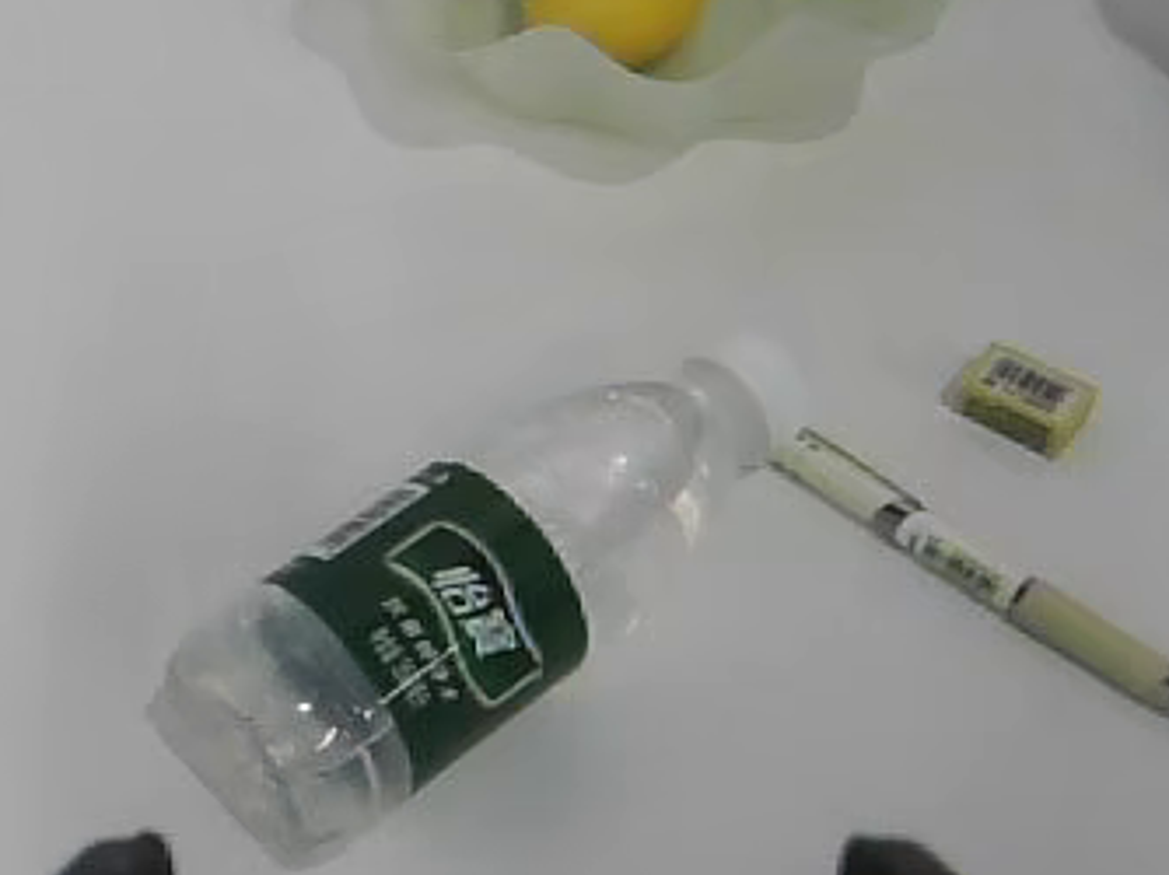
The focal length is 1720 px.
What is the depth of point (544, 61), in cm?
50.6
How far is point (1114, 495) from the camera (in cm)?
46.0
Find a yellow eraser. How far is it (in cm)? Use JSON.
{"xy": [1006, 390], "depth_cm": 47.0}
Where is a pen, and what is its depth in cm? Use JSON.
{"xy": [1044, 614], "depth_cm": 42.6}
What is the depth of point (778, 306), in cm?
50.8
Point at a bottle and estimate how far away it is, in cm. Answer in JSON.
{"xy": [463, 596], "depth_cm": 37.1}
